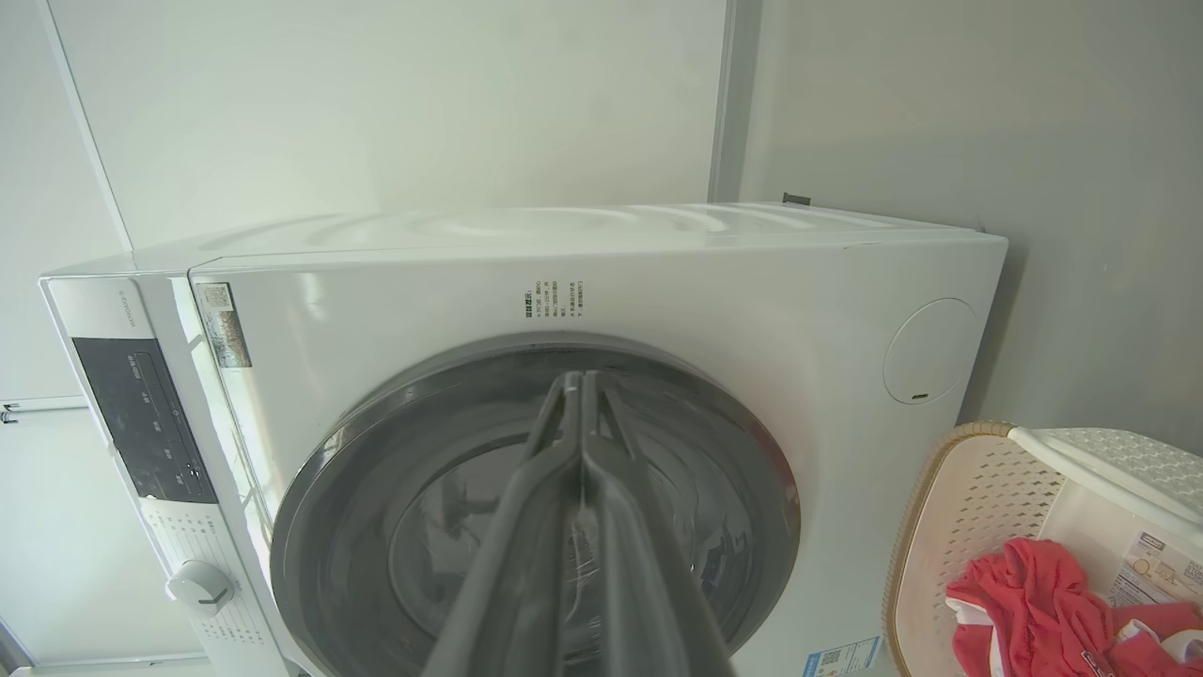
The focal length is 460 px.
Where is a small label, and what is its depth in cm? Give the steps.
Location: (553, 299)
Edges: (523, 299), (585, 299)
Span in pixels = 585 - 523 = 62 px
Real span: about 4.8 cm
Depth = focal length * real span / span in pixels = 460 * 4.8 / 62 = 35.6 cm
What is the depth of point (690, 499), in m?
0.45
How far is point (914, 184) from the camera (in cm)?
54.3
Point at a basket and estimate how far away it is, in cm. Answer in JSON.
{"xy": [1004, 495], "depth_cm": 39.7}
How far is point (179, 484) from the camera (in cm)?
40.5
